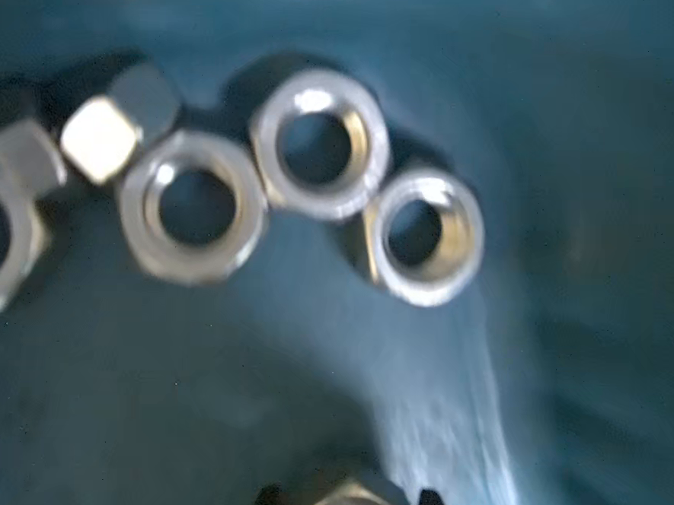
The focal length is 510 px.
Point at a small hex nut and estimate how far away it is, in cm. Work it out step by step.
Pixel: (126, 117)
Edge pixels: (71, 162), (168, 82)
Apparent size = sqrt((168 - 71)^2 + (162 - 82)^2) = 126 px
Real size ≈ 2.0 cm
Distance from the camera = focal length * real size / apparent size = 510 * 2.0 / 126 = 8.1 cm
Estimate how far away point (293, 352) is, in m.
0.10
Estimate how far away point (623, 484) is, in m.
0.10
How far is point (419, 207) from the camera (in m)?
0.10
